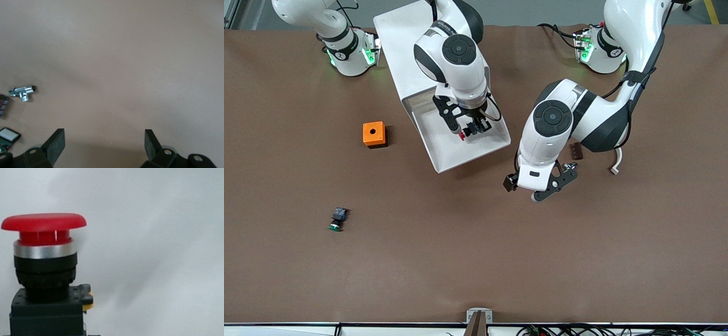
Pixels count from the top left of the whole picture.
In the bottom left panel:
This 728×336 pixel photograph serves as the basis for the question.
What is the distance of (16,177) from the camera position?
17.9 cm

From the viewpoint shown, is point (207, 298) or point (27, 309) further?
point (207, 298)

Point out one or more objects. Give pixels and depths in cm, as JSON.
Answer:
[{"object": "button", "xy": [46, 286], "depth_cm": 13.6}]

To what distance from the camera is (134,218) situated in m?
0.19

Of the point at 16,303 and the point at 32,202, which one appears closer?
the point at 16,303

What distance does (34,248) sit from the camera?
13.1cm

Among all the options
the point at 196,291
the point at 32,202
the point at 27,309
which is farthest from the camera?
the point at 196,291

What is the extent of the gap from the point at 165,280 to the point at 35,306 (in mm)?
99

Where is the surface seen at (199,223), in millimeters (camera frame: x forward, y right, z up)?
(200, 54, 18)

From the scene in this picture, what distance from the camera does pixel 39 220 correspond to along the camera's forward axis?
0.427 feet

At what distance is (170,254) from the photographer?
0.662 ft

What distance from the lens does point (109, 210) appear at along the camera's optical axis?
0.19 m

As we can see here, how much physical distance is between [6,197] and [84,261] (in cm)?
6.4

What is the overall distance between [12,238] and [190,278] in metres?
0.12

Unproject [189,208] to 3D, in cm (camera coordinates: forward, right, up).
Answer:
(19.7, 4.7, 2.7)

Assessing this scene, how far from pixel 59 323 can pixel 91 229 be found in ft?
0.24

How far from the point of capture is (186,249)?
0.20 metres

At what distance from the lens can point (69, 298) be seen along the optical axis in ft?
0.46
